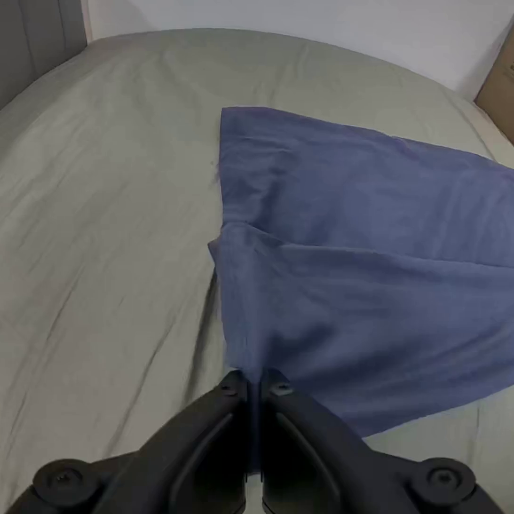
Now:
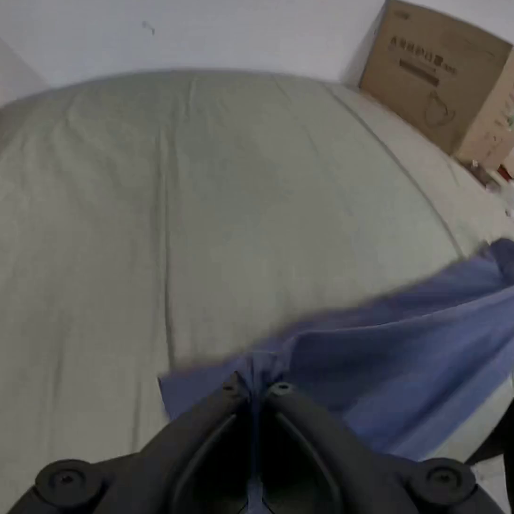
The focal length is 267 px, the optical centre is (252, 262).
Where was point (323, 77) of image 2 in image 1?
[439, 81]
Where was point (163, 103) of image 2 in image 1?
[270, 60]
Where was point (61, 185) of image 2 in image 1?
[137, 113]
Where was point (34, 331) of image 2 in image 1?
[51, 256]
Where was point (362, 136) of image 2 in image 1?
[477, 149]
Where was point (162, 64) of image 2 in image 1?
[274, 26]
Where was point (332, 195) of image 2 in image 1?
[440, 200]
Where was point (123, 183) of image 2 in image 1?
[205, 122]
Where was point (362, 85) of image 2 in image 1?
[479, 101]
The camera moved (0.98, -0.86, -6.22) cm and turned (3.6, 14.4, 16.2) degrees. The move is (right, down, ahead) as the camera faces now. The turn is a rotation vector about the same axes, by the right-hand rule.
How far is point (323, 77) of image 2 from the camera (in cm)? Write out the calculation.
Same point in image 1: (439, 81)
Lens distortion: too large to triangulate
Depth by eye: about 97.7 cm
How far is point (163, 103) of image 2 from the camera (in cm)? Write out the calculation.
Same point in image 1: (270, 60)
Lens distortion: too large to triangulate
Depth by eye: about 53.2 cm
